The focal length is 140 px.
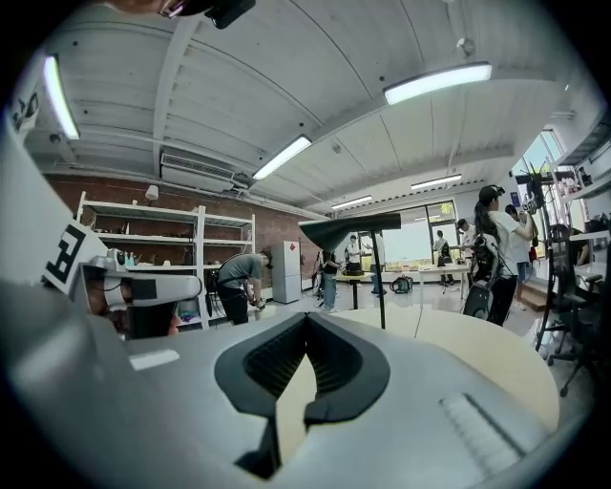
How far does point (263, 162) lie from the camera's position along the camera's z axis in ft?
7.364

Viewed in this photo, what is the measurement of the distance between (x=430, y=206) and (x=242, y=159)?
486.2 centimetres

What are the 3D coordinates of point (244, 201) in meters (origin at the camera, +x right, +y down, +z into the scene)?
(-1.343, -0.887, 2.855)

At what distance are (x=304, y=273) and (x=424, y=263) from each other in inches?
140.52

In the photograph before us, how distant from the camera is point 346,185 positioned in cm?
326.7

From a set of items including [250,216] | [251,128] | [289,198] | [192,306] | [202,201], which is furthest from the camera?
[289,198]

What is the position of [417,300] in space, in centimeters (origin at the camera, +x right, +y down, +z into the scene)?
(221.9, 116.8, 239.1)

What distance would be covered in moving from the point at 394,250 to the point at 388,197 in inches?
65.11

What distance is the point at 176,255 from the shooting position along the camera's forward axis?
1959mm

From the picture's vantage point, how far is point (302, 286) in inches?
154.78

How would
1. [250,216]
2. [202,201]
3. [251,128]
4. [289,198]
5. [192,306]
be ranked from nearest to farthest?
[251,128] → [192,306] → [202,201] → [250,216] → [289,198]

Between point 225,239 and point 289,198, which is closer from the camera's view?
point 225,239

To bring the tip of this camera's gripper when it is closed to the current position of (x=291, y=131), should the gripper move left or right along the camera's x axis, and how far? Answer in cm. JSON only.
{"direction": "left", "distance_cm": 21.0}

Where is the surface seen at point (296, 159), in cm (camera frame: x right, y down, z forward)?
(-19.9, -141.4, 225.7)

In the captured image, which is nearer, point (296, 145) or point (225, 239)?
point (296, 145)

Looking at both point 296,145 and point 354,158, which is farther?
point 354,158

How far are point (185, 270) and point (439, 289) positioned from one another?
5293 millimetres

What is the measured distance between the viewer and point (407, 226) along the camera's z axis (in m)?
3.872

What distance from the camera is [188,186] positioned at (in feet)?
6.885

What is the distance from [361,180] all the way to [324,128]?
1.755m

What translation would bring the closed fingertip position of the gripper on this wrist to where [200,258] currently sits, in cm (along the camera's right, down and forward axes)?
(-154.1, 17.3, 169.1)

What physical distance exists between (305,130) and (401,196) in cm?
356.2

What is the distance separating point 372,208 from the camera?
434.8 cm

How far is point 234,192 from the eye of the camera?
2695 mm

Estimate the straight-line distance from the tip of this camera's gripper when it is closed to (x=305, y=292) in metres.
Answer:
3.822

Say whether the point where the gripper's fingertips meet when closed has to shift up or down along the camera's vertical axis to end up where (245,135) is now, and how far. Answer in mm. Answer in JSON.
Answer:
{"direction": "up", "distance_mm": 1503}

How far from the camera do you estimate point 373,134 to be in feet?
5.435
